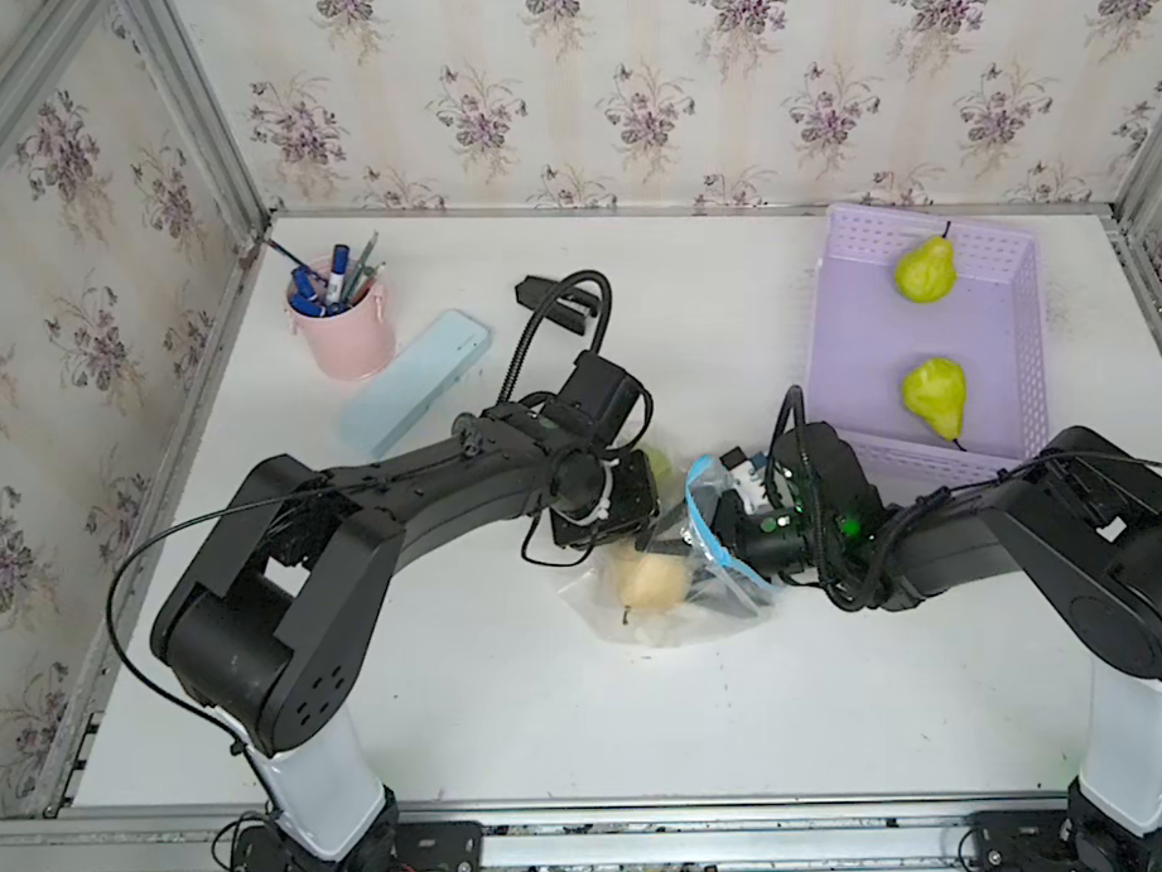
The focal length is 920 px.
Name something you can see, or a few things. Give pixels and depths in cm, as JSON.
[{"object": "blue pen", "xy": [341, 254], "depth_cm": 101.6}, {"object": "pink pen cup", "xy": [353, 341], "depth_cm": 105.7}]
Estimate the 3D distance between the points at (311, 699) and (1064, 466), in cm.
45.9
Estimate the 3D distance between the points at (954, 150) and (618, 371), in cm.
66.8
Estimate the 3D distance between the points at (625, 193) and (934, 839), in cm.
81.2
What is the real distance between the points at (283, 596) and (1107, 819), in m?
0.577
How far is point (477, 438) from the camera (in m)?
0.633
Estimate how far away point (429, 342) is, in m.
1.075
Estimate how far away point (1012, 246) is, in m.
1.115
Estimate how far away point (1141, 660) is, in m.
0.508
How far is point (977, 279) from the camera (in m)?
1.139
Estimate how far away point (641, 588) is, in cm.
83.2
